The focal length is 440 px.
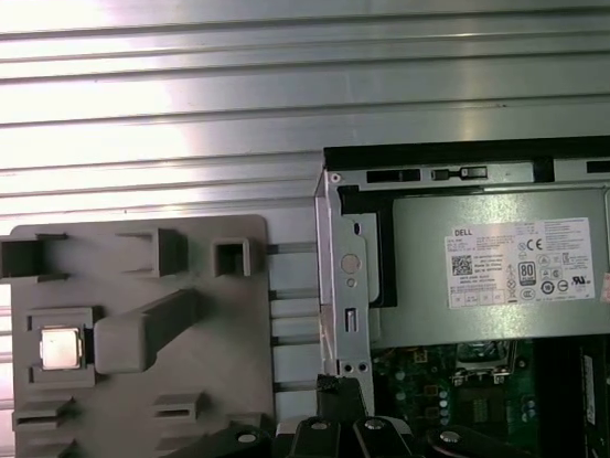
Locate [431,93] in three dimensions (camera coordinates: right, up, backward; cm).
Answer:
(11.4, 12.2, -38.6)

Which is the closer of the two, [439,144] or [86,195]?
[439,144]

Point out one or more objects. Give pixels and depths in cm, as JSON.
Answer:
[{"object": "cpu", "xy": [62, 348], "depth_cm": 36.0}]

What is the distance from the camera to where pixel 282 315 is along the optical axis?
38.0cm

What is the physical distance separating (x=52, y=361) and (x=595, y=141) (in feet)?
1.348

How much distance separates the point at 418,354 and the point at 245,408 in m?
0.153

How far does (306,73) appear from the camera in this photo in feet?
1.267

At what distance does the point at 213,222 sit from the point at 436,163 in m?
0.219

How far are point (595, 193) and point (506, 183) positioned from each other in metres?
0.051

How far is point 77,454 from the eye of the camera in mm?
371

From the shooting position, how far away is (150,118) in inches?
15.15

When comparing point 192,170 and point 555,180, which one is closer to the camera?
point 555,180

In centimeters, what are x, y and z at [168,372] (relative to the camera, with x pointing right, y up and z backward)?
(-11.6, -12.2, -37.3)

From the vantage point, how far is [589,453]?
346 millimetres

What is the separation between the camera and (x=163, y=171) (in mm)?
384

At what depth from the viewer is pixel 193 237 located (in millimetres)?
377

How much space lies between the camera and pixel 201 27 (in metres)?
0.387

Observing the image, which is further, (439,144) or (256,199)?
(256,199)
